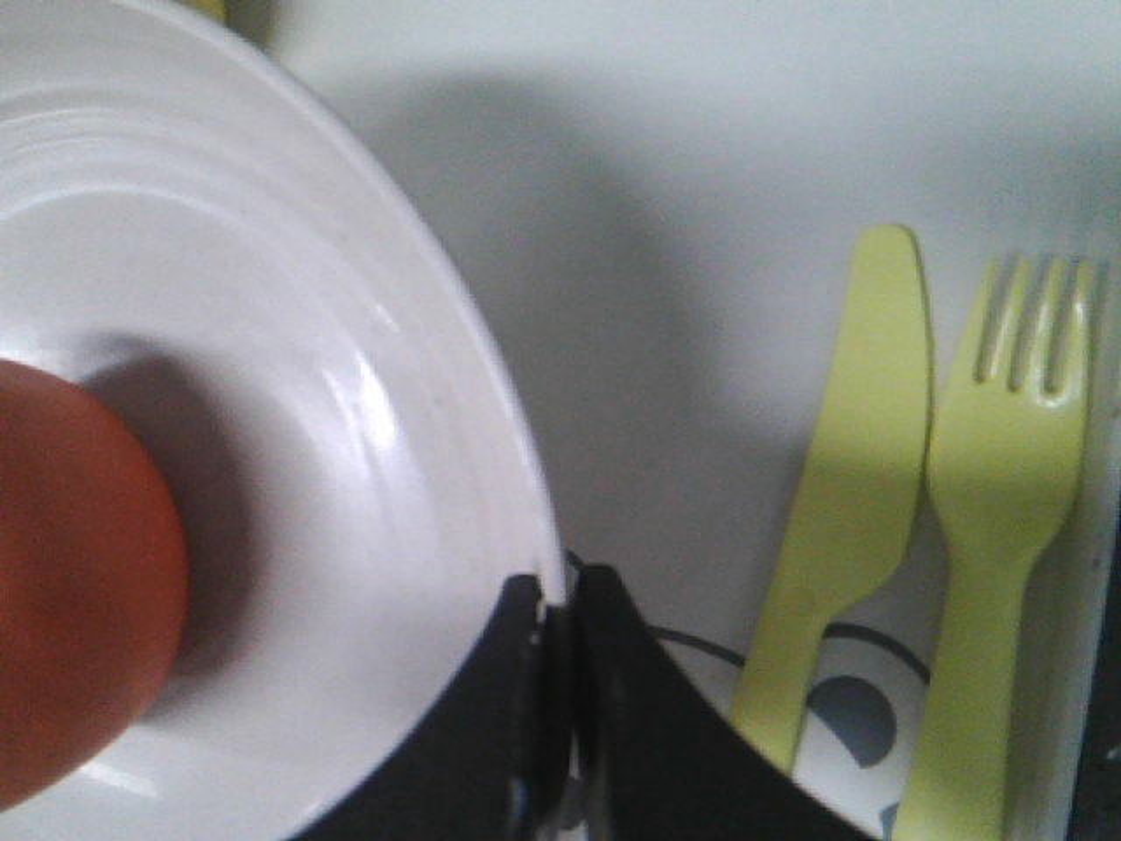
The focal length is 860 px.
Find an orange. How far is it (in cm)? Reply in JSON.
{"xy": [91, 533], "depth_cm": 13.0}
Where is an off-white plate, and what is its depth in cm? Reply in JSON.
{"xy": [216, 263], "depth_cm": 15.0}
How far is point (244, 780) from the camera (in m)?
0.16
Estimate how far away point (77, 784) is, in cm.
17.2
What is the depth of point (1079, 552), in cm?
15.0
